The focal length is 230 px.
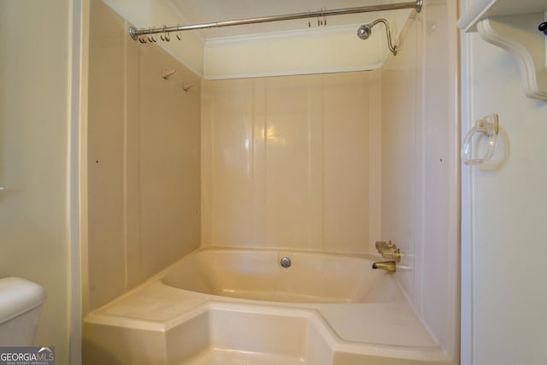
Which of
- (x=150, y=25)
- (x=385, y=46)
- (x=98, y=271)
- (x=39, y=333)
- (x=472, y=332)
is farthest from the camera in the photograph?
(x=385, y=46)

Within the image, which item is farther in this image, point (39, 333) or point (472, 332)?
point (39, 333)

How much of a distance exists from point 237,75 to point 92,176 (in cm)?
135

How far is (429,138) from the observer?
85 cm

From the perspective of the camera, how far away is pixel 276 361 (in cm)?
93

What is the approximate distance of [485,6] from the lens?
16.1 inches

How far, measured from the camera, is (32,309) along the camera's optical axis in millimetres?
615

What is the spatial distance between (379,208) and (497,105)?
125cm

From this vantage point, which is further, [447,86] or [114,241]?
[114,241]

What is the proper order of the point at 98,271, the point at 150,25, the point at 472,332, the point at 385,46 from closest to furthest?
the point at 472,332, the point at 98,271, the point at 150,25, the point at 385,46

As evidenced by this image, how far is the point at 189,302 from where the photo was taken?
3.42ft

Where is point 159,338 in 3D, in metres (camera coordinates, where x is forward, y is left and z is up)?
(0.86, 0.43, -0.58)

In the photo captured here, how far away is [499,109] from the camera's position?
532mm

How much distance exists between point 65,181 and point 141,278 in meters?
0.63

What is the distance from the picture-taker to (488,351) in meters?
0.57

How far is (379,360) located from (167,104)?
1.63m

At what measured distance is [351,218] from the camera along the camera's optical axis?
1743mm

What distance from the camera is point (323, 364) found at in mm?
802

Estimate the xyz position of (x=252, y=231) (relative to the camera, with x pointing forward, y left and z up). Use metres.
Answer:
(1.87, 0.17, -0.40)

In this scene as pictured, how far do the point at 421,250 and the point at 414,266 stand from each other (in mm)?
133

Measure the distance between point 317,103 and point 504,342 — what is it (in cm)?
159

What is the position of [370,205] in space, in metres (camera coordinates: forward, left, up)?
(1.72, -0.73, -0.17)

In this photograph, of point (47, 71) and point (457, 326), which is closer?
point (457, 326)
